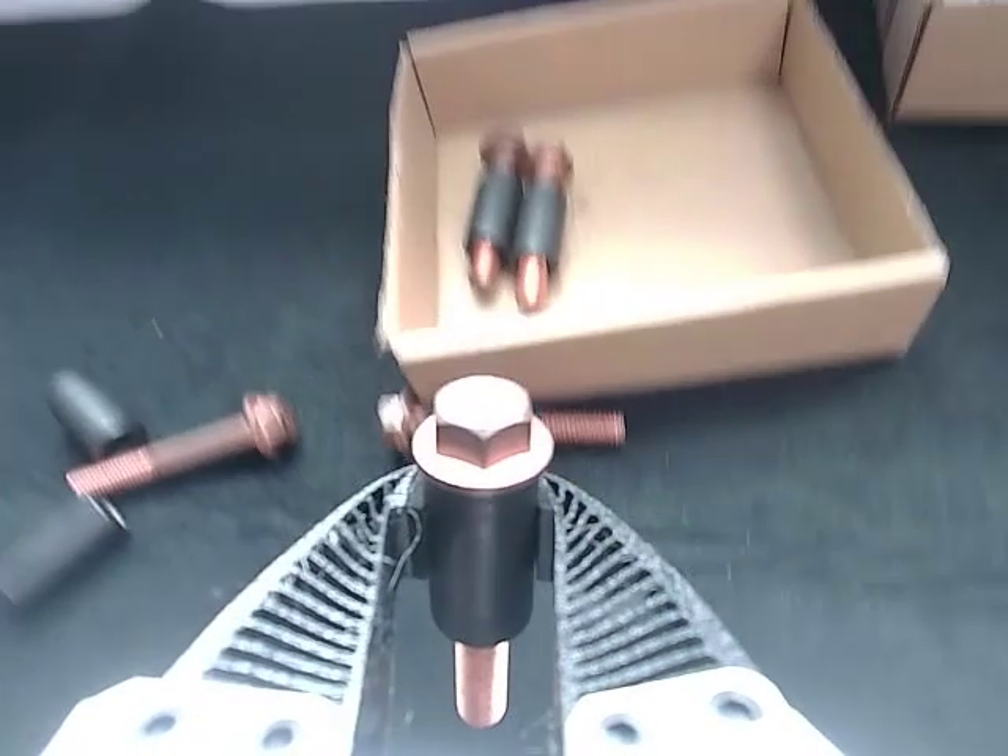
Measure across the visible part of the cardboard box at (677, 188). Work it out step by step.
True span: about 16.1 cm
Endpoints: (387, 223), (897, 162)
Apparent span = sqrt((897 - 387)^2 + (223 - 162)^2) = 514 px
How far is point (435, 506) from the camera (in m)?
0.117
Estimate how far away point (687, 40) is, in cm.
28.8
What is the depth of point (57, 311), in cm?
30.3
